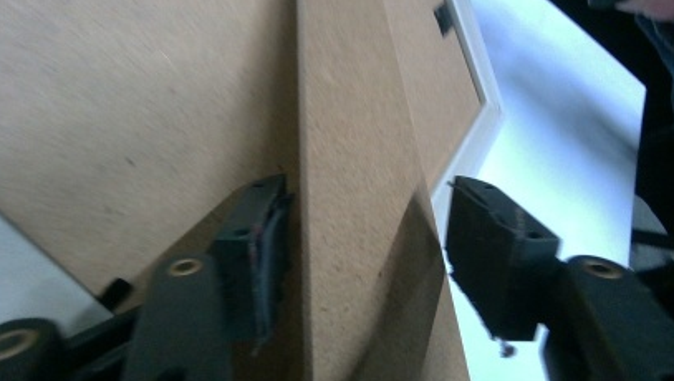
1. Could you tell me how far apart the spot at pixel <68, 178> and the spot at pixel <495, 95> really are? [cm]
27.0
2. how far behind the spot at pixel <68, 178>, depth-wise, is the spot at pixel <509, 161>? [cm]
15.8
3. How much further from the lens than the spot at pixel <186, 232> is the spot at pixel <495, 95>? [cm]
16.8
